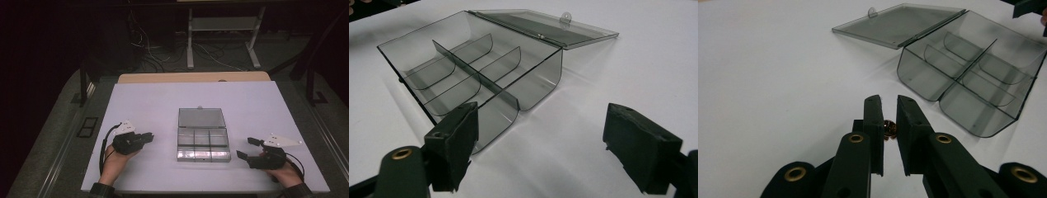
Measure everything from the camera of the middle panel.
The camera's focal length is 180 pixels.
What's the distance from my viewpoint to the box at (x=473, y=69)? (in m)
Around 0.190 m.
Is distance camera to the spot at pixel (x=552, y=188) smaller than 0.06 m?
No.
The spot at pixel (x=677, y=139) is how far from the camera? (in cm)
Around 6.2 cm.
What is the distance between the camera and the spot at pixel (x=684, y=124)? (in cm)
Around 14.4 cm.
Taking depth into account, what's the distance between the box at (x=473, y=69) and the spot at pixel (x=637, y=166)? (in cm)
Around 16.4 cm.
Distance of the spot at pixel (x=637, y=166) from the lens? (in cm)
Around 7.3 cm.
